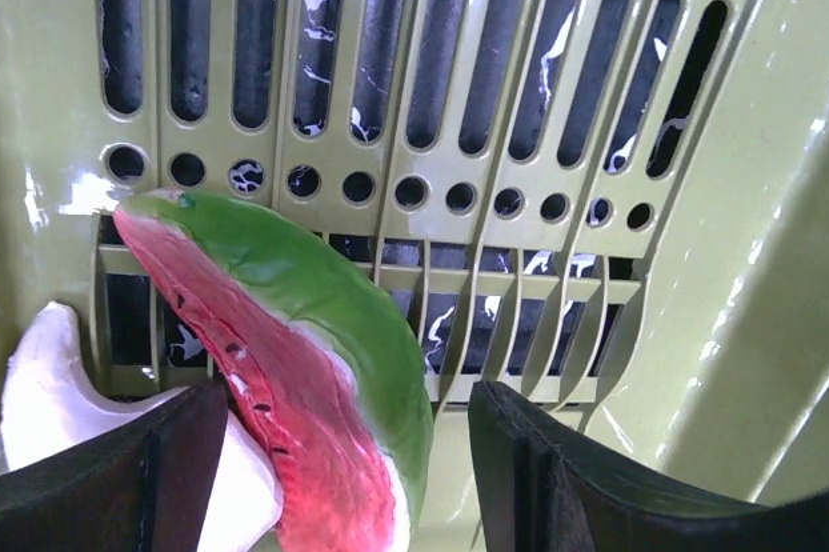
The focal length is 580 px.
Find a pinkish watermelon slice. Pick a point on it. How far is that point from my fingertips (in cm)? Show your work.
Where the fingertips would meet: pixel (345, 390), depth ≈ 14.9 cm
Pinkish watermelon slice: pixel (304, 334), depth ≈ 13.5 cm
Ahead = object depth − fingertip depth = 13.5 − 14.9 = -1.4 cm
Right of the fingertips ≈ -0.9 cm
Down from the fingertips ≈ -1.5 cm
Total distance = √(ahead² + right² + down²) = √((-1.4)² + (-0.9)² + (-1.5)²) = 2.2 cm
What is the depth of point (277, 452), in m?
0.166
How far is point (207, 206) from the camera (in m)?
0.140
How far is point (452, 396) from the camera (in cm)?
20.8
